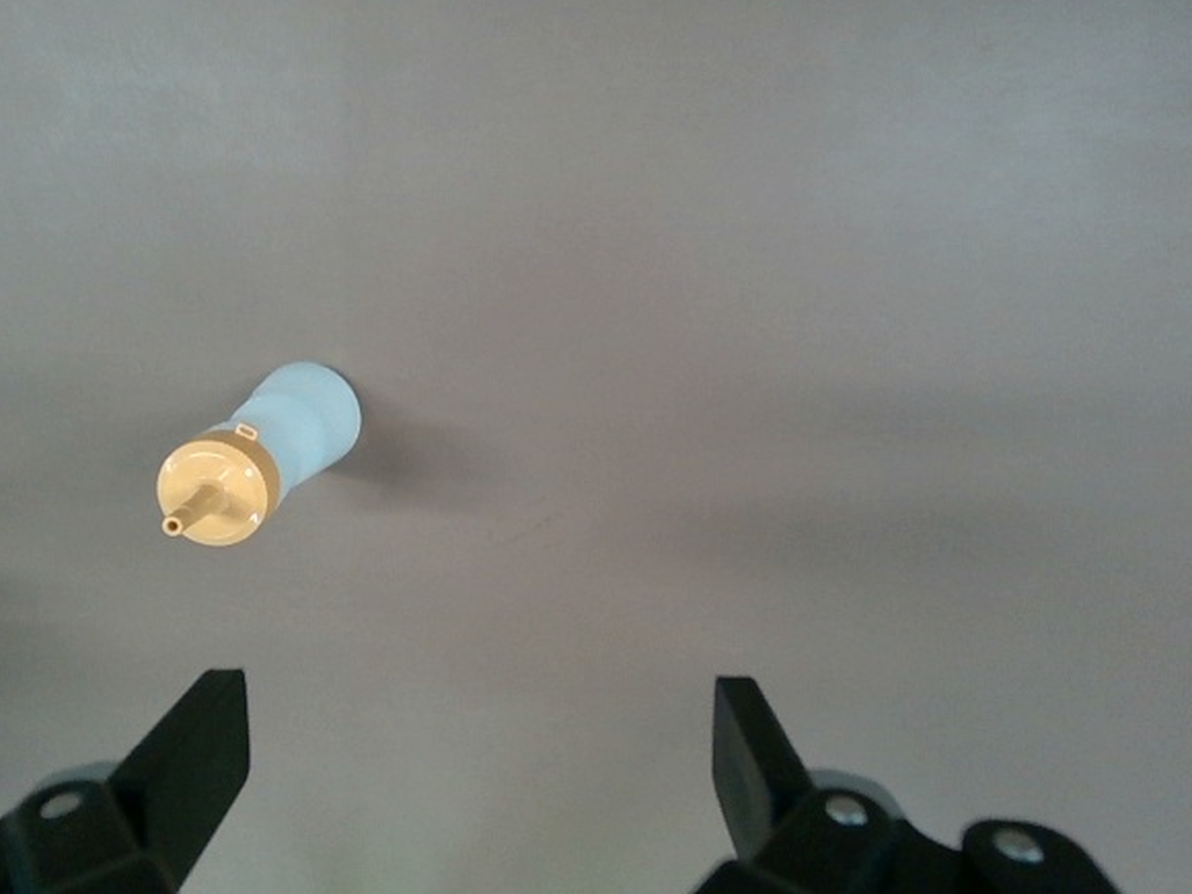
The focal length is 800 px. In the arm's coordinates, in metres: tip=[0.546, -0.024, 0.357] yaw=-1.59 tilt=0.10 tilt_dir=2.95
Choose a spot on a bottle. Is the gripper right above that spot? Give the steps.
Bottle: at (299, 426)
Spot straight below the gripper: (526, 378)
Offset right in the picture ~ -0.118 m
Offset up in the picture ~ -0.006 m
Picture right, in the arm's axes = (cos(yaw), sin(yaw)) = (cos(-1.59), sin(-1.59)) = (-0.019, -1.000)
Picture up, in the arm's axes = (-sin(yaw), cos(yaw)) = (1.000, -0.019)
Move = offset right * picture right + offset up * picture up = -0.118 * (-0.019, -1.000) + (-0.006) * (1.000, -0.019) = (-0.004, 0.118) m
Goal = tip + move = (0.546, -0.024) + (-0.004, 0.118) = (0.542, 0.094) m
Length of the move = sqrt((-0.004)**2 + 0.118**2) = 0.118 m
Lined up (within 0.02 m)? 0.118 >= 0.02, so no
